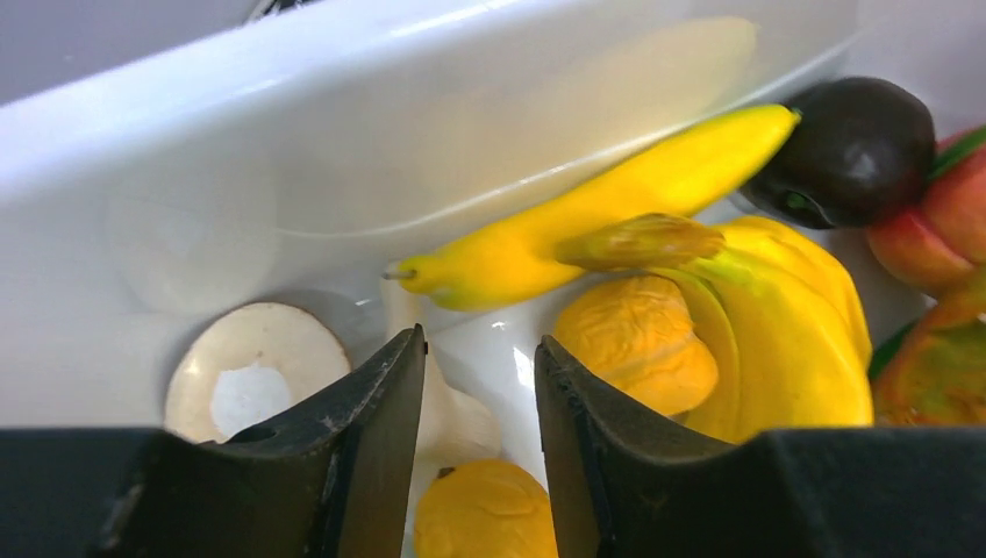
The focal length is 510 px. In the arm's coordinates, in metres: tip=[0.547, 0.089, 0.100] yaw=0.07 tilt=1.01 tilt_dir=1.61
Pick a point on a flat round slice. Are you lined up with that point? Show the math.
Flat round slice: at (247, 370)
Where the gripper would land if lowered vertically: (471, 348)
Offset right in the image ≈ -0.087 m
Offset up in the image ≈ -0.009 m
Image right, in the arm's axes = (cos(yaw), sin(yaw)) = (cos(0.07), sin(0.07)) = (0.998, 0.070)
Image up, in the arm's axes = (-sin(yaw), cos(yaw)) = (-0.070, 0.998)
Move = offset right × image right + offset up × image up = -0.087 × (0.998, 0.070) + (-0.009) × (-0.070, 0.998) = (-0.086, -0.015) m
Target = tip + move = (0.547, 0.089) + (-0.086, -0.015) = (0.461, 0.074) m
Distance to move = √((-0.086)² + (-0.015)²) = 0.087 m
Lined up (within 0.02 m)? 0.087 ≥ 0.02, so no
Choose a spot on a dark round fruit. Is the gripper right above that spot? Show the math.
Dark round fruit: at (852, 148)
Where the gripper would land if lowered vertically: (471, 348)
Offset right in the image ≈ 0.145 m
Offset up in the image ≈ 0.077 m
Image right, in the arm's axes = (cos(yaw), sin(yaw)) = (cos(0.07), sin(0.07)) = (0.998, 0.070)
Image up, in the arm's axes = (-sin(yaw), cos(yaw)) = (-0.070, 0.998)
Move = offset right × image right + offset up × image up = 0.145 × (0.998, 0.070) + 0.077 × (-0.070, 0.998) = (0.139, 0.087) m
Target = tip + move = (0.547, 0.089) + (0.139, 0.087) = (0.686, 0.176) m
Distance to move = √(0.139² + 0.087²) = 0.164 m
Lined up (within 0.02 m)? 0.164 ≥ 0.02, so no
